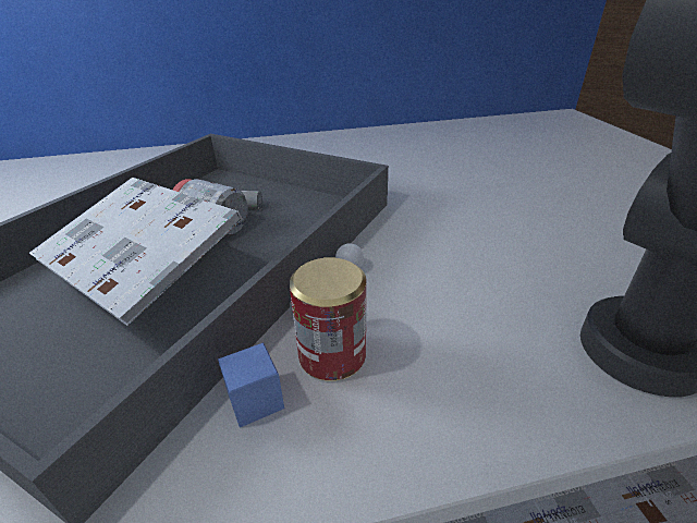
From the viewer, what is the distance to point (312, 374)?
43.4cm

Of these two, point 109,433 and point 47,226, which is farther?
point 47,226

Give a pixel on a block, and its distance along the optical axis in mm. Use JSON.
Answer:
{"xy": [252, 384], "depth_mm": 370}

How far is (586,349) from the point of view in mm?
456

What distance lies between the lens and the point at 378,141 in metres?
1.030

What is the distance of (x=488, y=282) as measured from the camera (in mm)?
566

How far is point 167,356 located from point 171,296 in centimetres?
19.8

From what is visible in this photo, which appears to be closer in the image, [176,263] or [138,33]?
[176,263]

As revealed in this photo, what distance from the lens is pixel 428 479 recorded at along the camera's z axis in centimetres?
35.1

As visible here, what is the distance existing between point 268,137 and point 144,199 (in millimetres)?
565

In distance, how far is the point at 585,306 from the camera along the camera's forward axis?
52.3 cm

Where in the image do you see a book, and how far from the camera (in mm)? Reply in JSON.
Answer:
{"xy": [134, 245], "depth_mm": 484}

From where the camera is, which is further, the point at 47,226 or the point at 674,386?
the point at 47,226

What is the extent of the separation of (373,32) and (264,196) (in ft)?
1.699

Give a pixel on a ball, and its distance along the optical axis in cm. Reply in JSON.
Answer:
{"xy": [351, 254], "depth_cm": 56.6}

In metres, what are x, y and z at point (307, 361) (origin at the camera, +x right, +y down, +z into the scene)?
(-0.042, 0.101, 0.426)

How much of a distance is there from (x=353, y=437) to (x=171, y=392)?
0.170 meters

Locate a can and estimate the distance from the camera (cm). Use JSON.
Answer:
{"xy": [329, 317], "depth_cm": 38.1}

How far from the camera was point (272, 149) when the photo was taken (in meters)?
0.799

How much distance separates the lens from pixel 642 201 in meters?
0.364

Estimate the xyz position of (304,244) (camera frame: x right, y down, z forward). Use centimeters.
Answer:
(-5.5, -2.1, 52.5)
